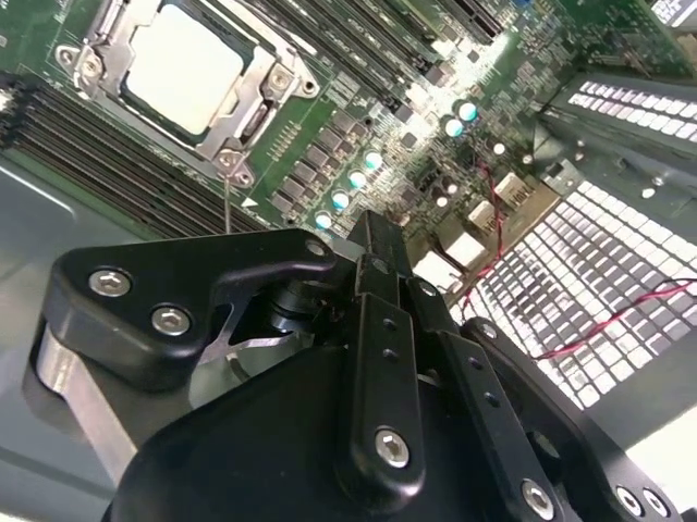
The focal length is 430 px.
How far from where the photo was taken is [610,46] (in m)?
0.160

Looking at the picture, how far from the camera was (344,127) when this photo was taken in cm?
20.5

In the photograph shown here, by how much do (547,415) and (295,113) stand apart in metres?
0.168

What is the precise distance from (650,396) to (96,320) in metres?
0.133

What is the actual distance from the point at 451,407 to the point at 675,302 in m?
0.086

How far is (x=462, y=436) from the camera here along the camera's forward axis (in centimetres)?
7.8

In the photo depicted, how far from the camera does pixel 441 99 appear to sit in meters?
0.205

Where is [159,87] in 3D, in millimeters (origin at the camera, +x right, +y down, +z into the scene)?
(-84, -77, 193)

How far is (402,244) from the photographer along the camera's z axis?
14.8 cm

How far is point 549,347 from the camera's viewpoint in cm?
15.4

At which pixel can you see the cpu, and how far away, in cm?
[185,65], 18.9 cm

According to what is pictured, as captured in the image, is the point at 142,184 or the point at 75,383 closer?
the point at 75,383

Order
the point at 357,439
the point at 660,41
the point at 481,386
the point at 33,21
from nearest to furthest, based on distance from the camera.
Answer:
the point at 357,439 → the point at 481,386 → the point at 660,41 → the point at 33,21

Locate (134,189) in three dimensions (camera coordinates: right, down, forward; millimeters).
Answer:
(-110, -36, 221)

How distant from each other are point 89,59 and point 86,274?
0.165 metres

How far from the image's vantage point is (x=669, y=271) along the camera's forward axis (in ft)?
0.431

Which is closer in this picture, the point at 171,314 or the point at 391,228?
the point at 171,314

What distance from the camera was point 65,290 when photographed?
66mm
